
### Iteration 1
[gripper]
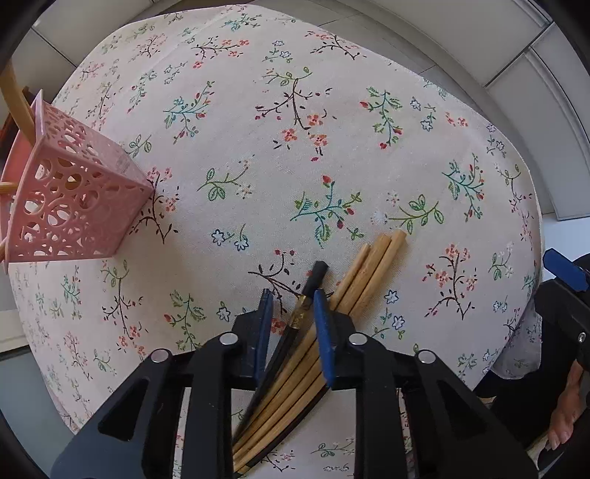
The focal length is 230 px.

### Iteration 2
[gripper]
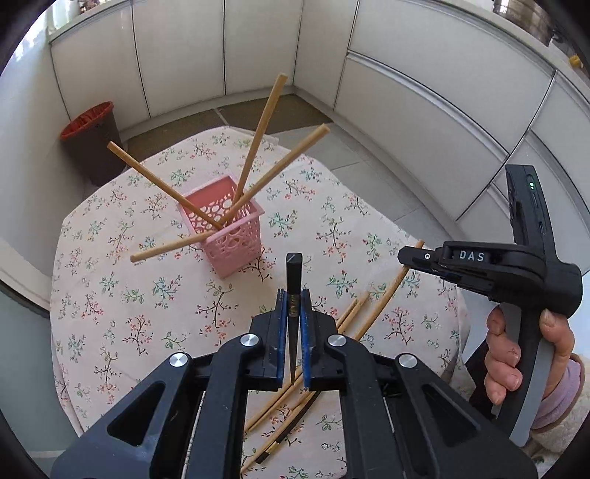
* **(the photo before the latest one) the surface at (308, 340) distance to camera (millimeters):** 126
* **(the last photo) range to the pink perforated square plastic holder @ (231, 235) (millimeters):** 231
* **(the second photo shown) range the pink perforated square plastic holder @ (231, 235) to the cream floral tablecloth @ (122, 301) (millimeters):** 206
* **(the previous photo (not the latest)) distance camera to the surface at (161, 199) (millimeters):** 135
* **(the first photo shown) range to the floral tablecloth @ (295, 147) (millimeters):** 134
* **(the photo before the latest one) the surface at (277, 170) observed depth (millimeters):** 134
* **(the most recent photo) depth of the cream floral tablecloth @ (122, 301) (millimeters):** 249
